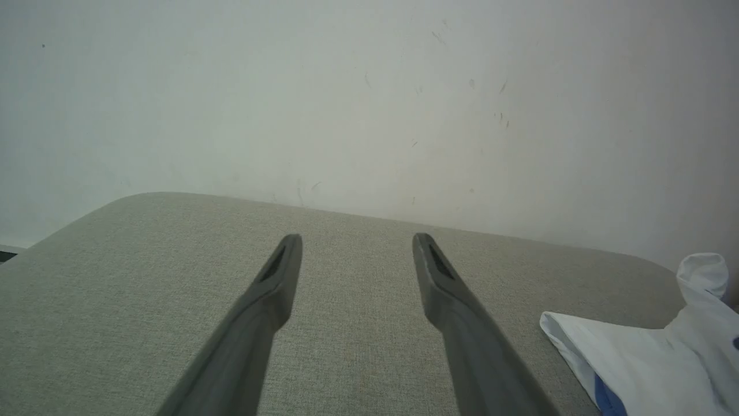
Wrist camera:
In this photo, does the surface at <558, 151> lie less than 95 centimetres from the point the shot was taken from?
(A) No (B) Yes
B
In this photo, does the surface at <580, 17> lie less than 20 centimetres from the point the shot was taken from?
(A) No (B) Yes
A
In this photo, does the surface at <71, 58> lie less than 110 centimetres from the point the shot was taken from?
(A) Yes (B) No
A
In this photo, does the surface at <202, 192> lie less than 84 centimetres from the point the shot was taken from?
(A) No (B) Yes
B
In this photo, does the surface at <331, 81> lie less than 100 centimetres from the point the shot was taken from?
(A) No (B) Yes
B
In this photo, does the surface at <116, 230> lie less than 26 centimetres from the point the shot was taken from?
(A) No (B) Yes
A
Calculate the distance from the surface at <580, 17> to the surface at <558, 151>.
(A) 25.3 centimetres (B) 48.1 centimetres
A
